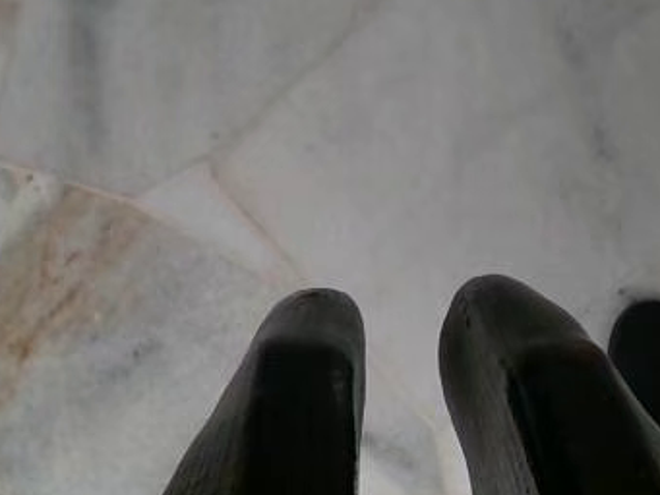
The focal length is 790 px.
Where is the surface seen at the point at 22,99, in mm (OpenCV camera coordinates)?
(-316, -152, 814)

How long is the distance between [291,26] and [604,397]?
2.308 feet

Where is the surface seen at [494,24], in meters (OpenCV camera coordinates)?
(0.144, -0.196, 0.686)

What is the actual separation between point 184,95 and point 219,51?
0.178 ft

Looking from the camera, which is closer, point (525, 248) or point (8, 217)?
point (525, 248)

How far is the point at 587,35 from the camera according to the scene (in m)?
0.667

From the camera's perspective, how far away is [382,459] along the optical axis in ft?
2.296

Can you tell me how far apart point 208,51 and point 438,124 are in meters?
0.235

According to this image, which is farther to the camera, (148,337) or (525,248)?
(148,337)

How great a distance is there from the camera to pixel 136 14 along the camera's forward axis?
2.557ft

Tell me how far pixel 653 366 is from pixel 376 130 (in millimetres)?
309

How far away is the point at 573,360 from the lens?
0.072 meters

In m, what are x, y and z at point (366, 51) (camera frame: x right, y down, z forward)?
(0.033, -0.178, 0.714)

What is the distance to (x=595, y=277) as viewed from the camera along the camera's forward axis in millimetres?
658

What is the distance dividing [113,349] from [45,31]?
0.332 metres

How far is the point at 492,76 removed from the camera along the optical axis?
2.247ft

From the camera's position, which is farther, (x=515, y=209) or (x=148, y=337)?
(x=148, y=337)

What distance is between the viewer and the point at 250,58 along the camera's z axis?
29.28 inches

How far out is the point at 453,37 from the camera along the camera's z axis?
2.279 feet

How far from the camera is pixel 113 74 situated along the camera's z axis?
0.784 m

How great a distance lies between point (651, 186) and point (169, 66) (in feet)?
1.499
